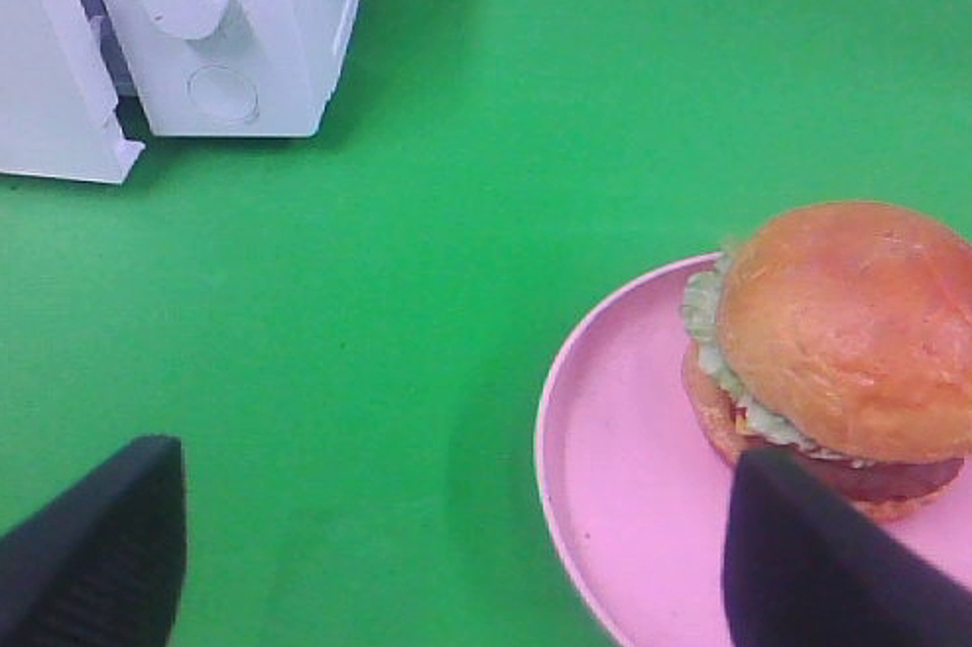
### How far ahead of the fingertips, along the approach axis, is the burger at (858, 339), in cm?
Around 19.0cm forward.

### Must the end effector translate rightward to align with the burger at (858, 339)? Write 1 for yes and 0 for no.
1

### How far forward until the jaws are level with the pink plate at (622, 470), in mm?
About 236mm.

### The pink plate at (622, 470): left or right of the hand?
Right for the pink plate at (622, 470).

